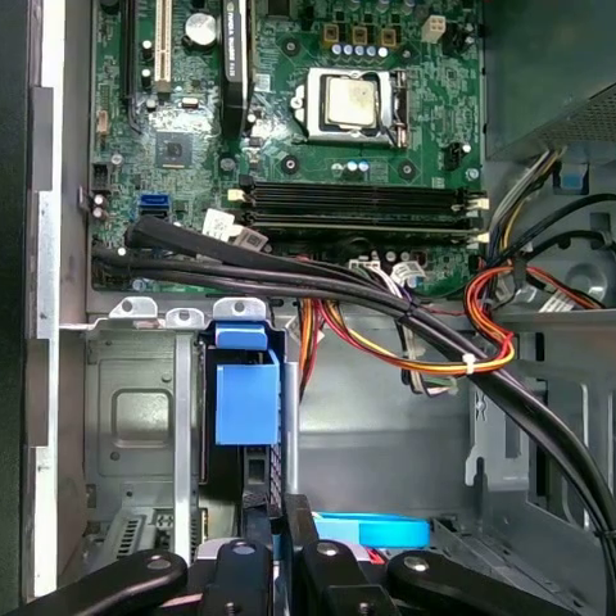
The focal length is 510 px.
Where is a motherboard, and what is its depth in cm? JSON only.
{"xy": [280, 127], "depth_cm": 31.3}
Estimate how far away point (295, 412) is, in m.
0.177
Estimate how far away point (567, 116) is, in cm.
26.6
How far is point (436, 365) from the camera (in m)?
0.234
